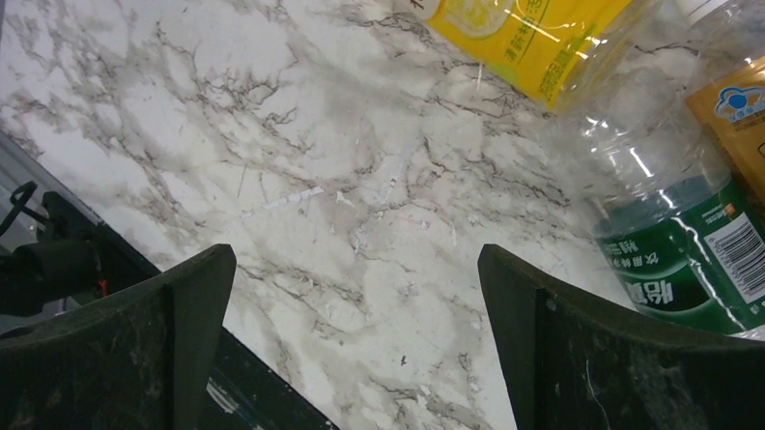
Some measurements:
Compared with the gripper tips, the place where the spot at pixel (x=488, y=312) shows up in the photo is lower.
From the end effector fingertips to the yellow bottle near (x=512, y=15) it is 12.9 cm.
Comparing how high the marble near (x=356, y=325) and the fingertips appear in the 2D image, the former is lower.
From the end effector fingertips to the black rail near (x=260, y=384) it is 29.4 cm.
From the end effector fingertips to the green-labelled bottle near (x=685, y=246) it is 14.2 cm.
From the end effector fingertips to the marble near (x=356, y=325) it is 19.5 cm.
